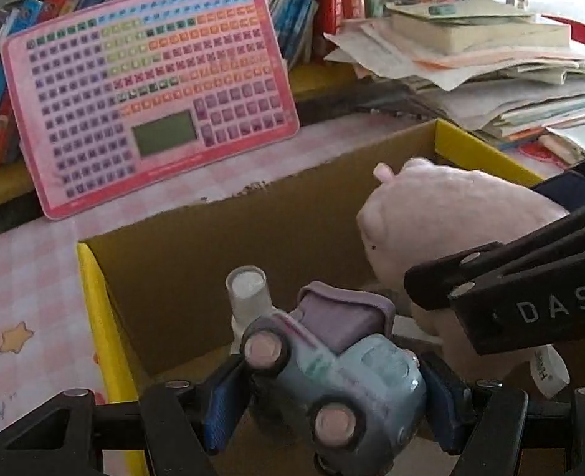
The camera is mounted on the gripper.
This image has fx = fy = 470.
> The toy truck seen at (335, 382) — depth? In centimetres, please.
From the viewpoint of this photo, the toy truck seen at (335, 382) is 11.3 cm away.
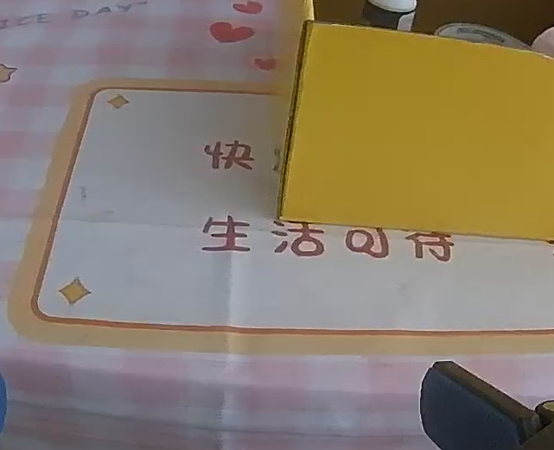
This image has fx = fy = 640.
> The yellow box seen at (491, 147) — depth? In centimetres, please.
From the viewpoint of this photo, the yellow box seen at (491, 147) is 30.4 cm away.
